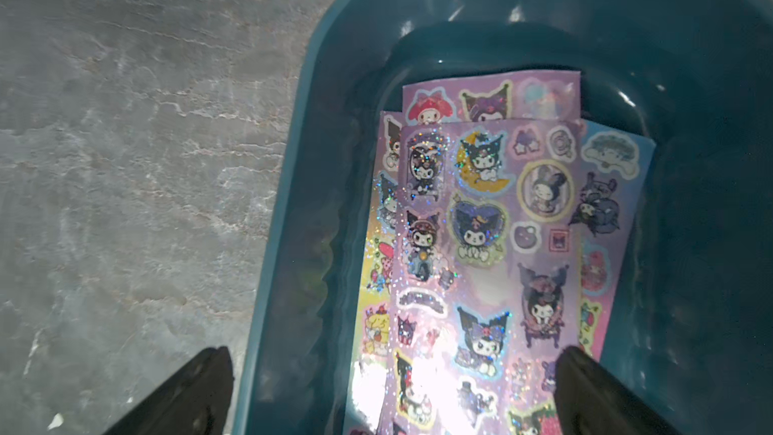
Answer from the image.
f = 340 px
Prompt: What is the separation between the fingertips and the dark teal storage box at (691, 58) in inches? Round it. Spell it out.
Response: Six inches.

